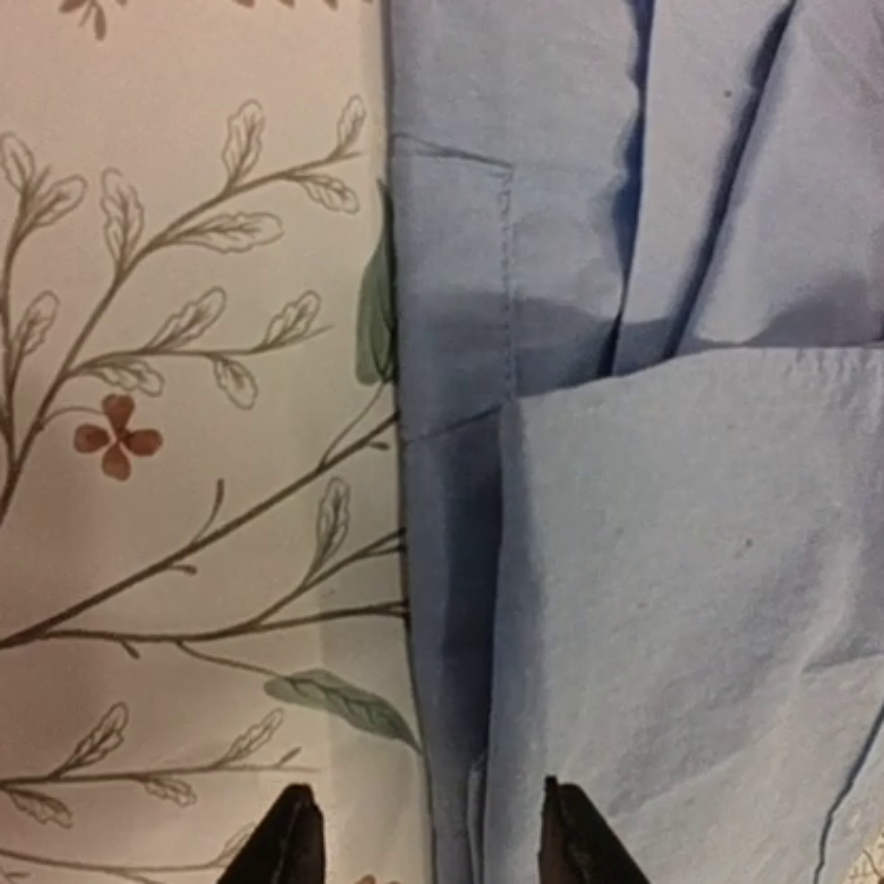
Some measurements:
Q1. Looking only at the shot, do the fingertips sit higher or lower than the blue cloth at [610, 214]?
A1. lower

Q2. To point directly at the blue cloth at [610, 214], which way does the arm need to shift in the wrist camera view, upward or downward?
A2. up

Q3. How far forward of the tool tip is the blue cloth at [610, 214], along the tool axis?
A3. about 0.089 m

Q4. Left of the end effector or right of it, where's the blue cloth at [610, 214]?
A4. right

